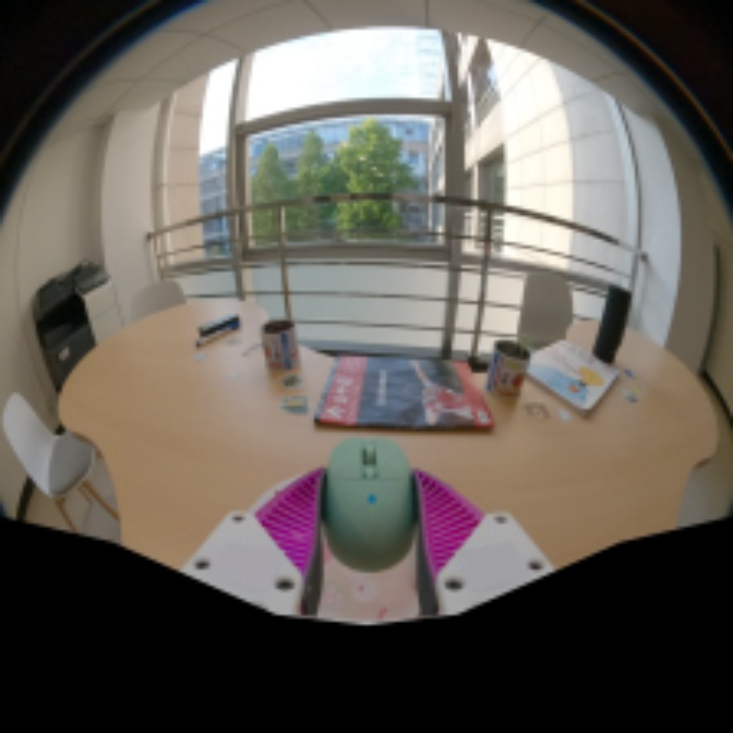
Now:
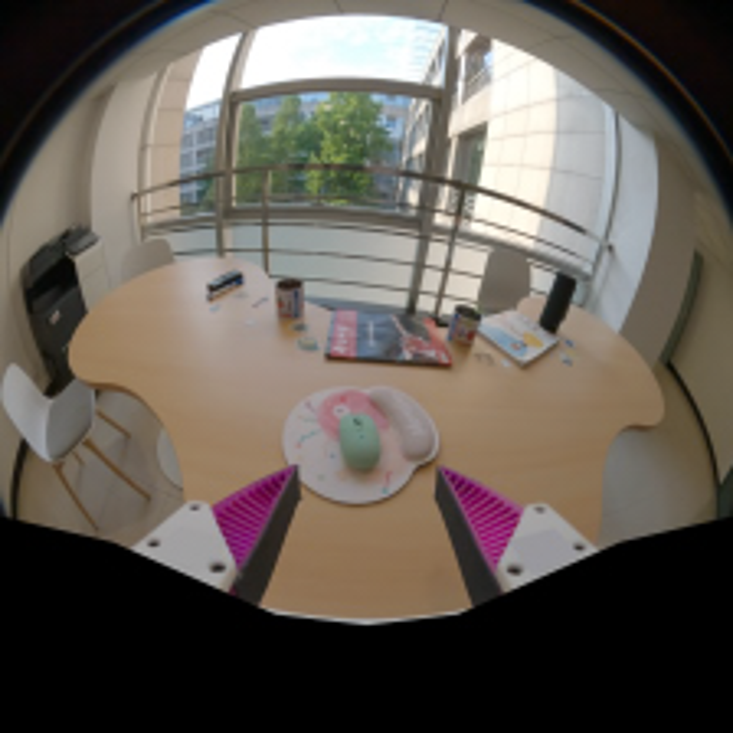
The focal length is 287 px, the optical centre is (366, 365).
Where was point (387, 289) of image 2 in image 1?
[420, 329]
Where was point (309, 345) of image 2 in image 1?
[296, 405]
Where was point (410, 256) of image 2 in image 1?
[441, 291]
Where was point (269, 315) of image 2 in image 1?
[259, 366]
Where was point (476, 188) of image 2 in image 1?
[502, 207]
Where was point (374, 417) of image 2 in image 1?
hidden
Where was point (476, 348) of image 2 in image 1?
[524, 398]
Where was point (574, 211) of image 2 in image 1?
[604, 222]
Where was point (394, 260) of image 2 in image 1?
[424, 296]
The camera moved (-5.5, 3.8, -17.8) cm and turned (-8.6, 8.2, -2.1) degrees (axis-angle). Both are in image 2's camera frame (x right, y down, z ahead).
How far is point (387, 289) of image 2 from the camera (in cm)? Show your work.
In image 1: (420, 329)
Lens distortion: small
Corrected for the turn = (420, 329) rotated by (8.6, -8.2, 2.1) degrees = (381, 286)
Shift in x = 381 - 387 = -6 px, too small to triangulate
Depth: about 207.8 cm
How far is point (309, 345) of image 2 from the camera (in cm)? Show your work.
In image 1: (296, 405)
Lens distortion: small
Corrected for the turn = (296, 405) rotated by (8.6, -8.2, 2.1) degrees = (251, 359)
Shift in x = 251 - 309 = -58 px
Pixels from centre = 251 - 366 = -115 px
Depth = (focal length * move right - pixels from centre * move ahead) / shift = (287 * (-5.5) - (-115) * (-17.8)) / (-58) = (-1578.5 - 2047) / (-58) = -3625.5 / (-58) = 62.5 cm
